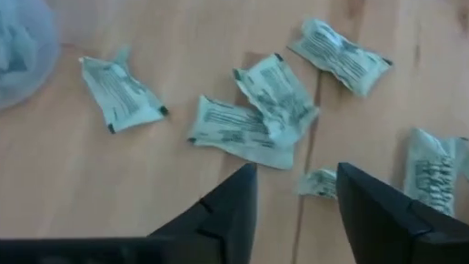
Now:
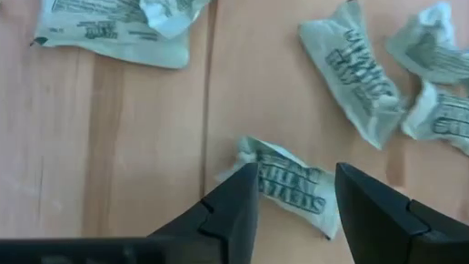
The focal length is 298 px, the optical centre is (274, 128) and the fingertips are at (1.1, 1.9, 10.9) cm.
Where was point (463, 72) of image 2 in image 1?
out of view
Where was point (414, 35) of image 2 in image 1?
out of view
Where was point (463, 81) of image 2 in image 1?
out of view
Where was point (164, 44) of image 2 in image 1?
[277, 150]
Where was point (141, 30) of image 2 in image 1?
[261, 139]
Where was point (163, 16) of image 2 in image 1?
[278, 130]
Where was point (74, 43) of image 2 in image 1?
[213, 144]
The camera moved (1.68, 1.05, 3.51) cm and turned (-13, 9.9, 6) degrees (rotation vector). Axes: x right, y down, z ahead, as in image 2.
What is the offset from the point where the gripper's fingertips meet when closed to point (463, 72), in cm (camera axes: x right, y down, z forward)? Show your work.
Same point in image 1: out of view, so can't triangulate
Depth ≈ 12.4 cm
Right of the camera ≈ 8.0 cm
Down from the camera ≈ -2.4 cm
From the fingertips = (right, down, depth) - fingertips = (8.0, -2.4, 12.4) - (1.1, 1.9, 10.9) = (6.9, -4.3, 1.5) cm
If I closed now, would that point be between the fingertips? no
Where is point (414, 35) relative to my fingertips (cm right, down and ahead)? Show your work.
Same point in image 1: out of view, so can't triangulate
Depth ≈ 12.4 cm
Right of the camera = (x - centre x) * depth / focal length = (414 - 274) * 12.4 / 298 = 5.8 cm
Down from the camera = (y - centre y) * depth / focal length = (35 - 128) * 12.4 / 298 = -3.9 cm
From the fingertips = (right, down, depth) - fingertips = (5.8, -3.9, 12.4) - (1.1, 1.9, 10.9) = (4.7, -5.8, 1.5) cm
If I closed now, would that point be between the fingertips? no
